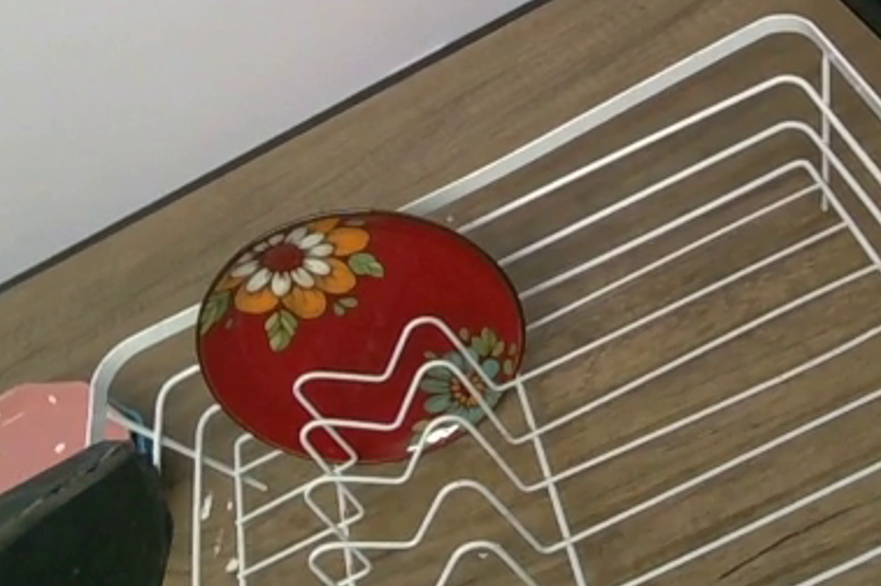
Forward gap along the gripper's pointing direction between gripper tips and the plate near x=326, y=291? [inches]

Approx. 12.0 in

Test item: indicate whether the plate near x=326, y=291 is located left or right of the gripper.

Left

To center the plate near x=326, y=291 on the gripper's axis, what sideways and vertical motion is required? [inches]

Left: 4.9 in, down: 6.7 in

